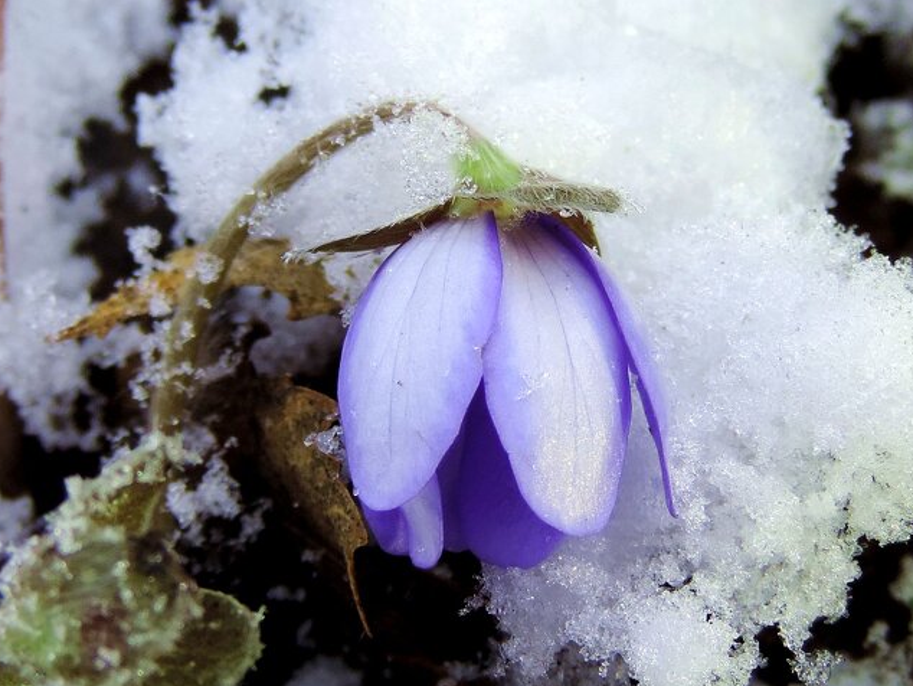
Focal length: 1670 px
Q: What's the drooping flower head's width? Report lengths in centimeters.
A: 1.5cm
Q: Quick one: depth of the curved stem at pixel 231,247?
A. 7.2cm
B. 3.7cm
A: A. 7.2cm
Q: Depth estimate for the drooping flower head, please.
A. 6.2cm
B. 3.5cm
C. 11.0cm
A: A. 6.2cm
